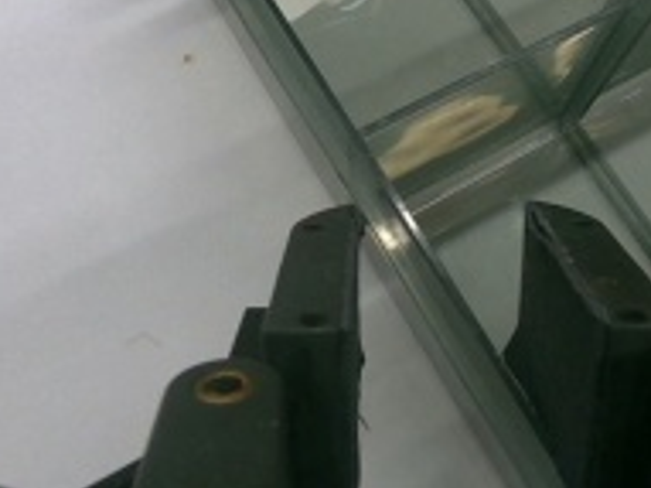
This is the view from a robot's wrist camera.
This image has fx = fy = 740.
Guess how far pixel (281, 189) is from the lens. (in inches)
Answer:
5.5
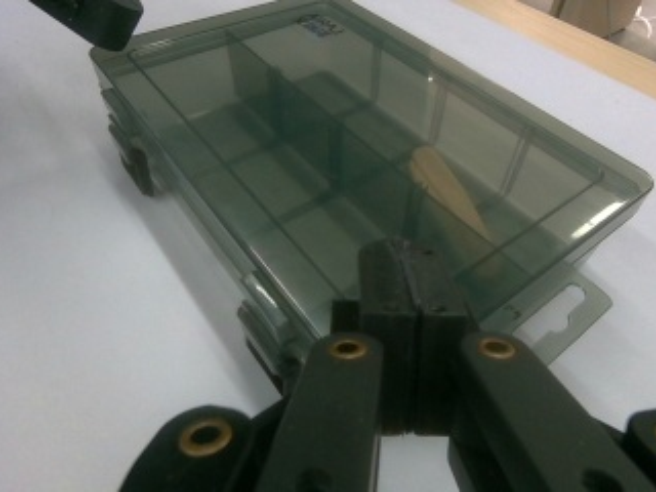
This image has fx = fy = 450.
Guess how far pixel (294, 23) is from the lens. (in inches)
Answer:
9.7
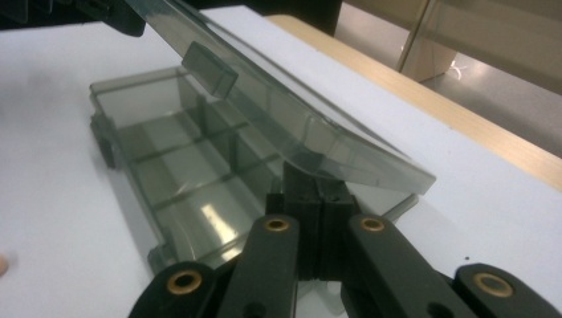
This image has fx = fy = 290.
Guess how far pixel (473, 204) is from the lens. (in inches)
Answer:
8.4
